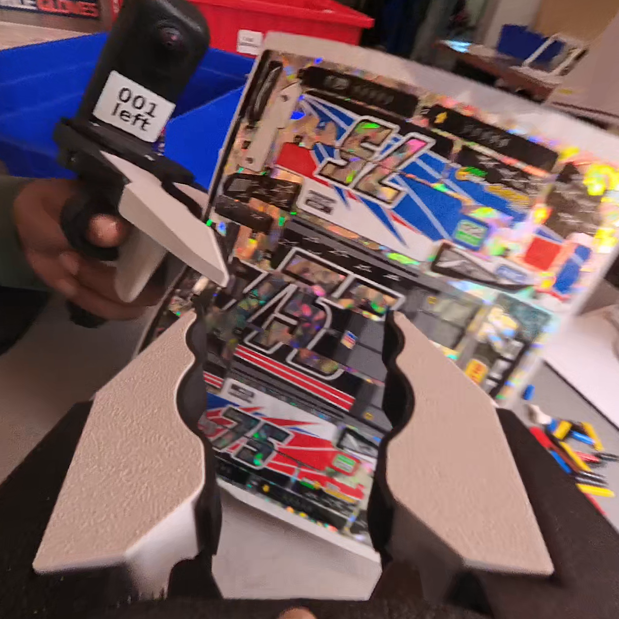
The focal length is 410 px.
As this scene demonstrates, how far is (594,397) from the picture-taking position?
0.343 m

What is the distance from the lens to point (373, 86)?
163 mm

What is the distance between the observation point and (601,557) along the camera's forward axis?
59mm

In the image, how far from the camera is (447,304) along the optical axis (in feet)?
0.537

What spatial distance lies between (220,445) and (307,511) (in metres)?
0.049

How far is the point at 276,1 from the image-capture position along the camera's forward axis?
0.893 metres

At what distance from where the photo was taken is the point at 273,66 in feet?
0.573

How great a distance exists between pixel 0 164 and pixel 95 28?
0.512 m

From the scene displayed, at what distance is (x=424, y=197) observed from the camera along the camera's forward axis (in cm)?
16.2

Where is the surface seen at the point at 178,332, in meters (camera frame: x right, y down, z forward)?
(-0.037, 0.008, 0.115)

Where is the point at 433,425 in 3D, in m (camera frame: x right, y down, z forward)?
(0.026, 0.025, 0.084)

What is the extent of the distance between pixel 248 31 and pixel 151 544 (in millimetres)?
799

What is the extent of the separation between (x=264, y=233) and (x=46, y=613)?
14.5 centimetres

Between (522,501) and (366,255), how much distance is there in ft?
0.374

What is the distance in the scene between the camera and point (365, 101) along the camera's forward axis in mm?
164

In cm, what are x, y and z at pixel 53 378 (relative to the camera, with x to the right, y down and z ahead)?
(-17.0, 4.8, 26.2)

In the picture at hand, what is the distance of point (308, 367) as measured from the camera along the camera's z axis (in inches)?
6.85
